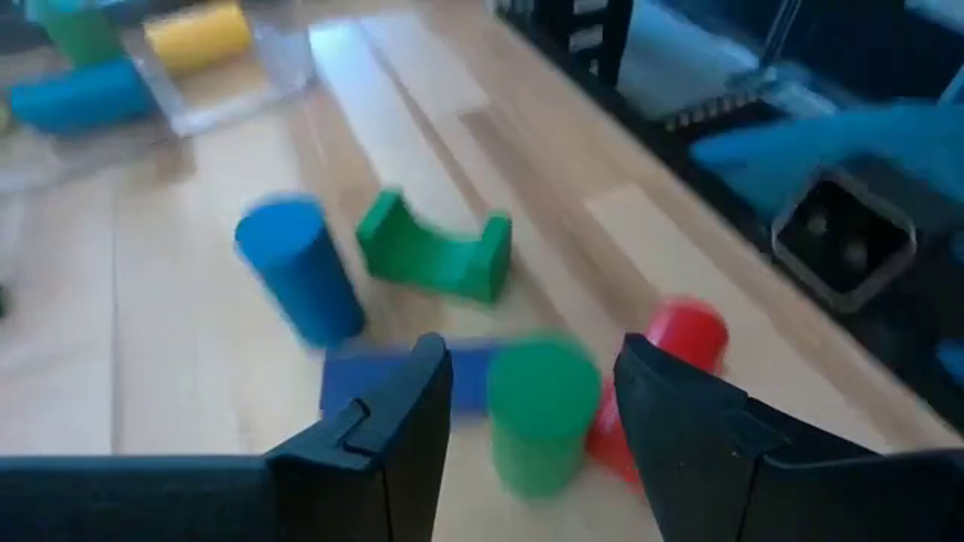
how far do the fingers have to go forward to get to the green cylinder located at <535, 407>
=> 0.2 in
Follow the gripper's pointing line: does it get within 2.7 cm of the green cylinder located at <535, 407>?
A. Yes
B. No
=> A
